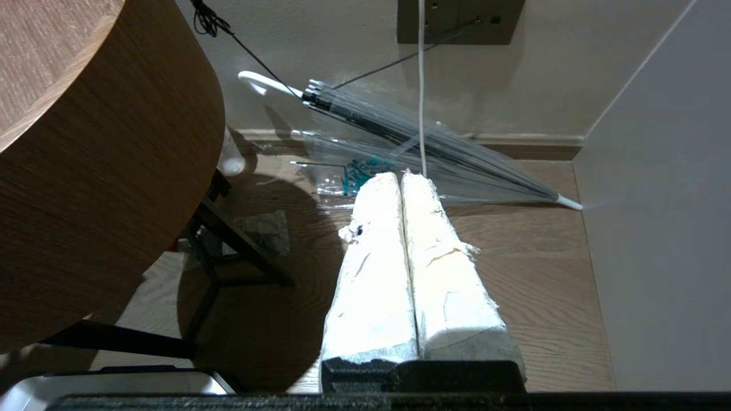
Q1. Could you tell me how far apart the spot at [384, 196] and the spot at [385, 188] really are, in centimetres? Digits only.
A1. 0.5

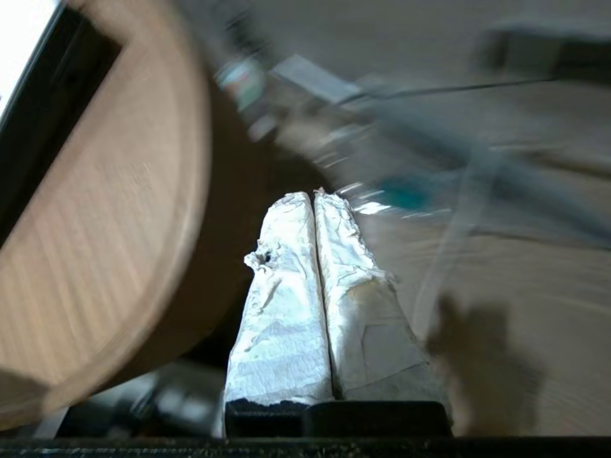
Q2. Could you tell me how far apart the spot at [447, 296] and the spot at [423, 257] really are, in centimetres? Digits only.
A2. 8.7

